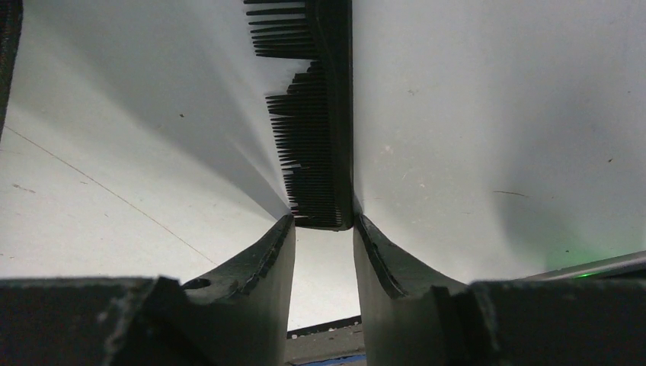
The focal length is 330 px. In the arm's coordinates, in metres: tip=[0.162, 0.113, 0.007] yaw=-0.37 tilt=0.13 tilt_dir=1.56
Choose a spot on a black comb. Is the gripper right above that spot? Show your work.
Black comb: pixel (302, 30)
Going straight down, the gripper lands at: (324, 222)
Error right in the picture ≈ -0.006 m
Error up in the picture ≈ 0.085 m
Picture right, in the arm's axes = (cos(yaw), sin(yaw)) = (cos(-0.37), sin(-0.37)) = (0.932, -0.362)
Picture up, in the arm's axes = (-sin(yaw), cos(yaw)) = (0.362, 0.932)
Move = error right * picture right + error up * picture up = -0.006 * (0.932, -0.362) + 0.085 * (0.362, 0.932) = (0.025, 0.081) m
Target = tip + move = (0.162, 0.113) + (0.025, 0.081) = (0.187, 0.194) m
Distance to move = sqrt(0.025^2 + 0.081^2) = 0.085 m
Lined up (within 0.02 m)? 0.085 >= 0.02, so no
